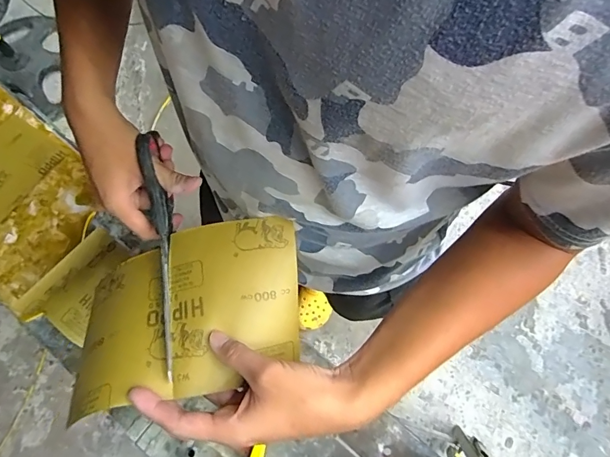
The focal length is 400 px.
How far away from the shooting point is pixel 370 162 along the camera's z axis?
242 mm

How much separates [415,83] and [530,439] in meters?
1.32

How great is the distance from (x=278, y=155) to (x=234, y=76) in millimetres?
61

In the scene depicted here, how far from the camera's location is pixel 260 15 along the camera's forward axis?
0.663 feet

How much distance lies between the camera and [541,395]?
1.17 metres

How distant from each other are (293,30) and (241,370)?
0.23 meters

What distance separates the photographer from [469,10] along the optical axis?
141 mm

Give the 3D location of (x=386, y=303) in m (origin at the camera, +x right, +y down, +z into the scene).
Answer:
(0.130, 0.120, 0.640)

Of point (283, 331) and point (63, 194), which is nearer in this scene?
point (283, 331)

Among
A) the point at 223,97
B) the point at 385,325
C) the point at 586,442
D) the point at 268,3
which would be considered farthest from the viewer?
the point at 586,442

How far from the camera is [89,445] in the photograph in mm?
1142

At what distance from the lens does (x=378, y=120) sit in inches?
7.70

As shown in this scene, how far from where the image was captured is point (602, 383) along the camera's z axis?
119.0 cm

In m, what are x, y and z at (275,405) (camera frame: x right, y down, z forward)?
(-0.021, 0.122, 0.276)

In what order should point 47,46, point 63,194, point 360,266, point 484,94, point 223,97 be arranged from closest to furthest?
point 484,94 < point 223,97 < point 360,266 < point 63,194 < point 47,46

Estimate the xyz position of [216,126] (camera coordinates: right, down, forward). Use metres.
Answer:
(-0.065, -0.076, 0.294)

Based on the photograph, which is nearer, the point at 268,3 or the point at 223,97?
the point at 268,3

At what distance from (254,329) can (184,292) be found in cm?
6.8

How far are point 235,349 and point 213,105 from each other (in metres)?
0.18

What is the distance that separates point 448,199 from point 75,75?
330mm

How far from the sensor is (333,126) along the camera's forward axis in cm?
21.6

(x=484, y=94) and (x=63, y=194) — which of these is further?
(x=63, y=194)

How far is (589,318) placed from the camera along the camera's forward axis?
1238 mm
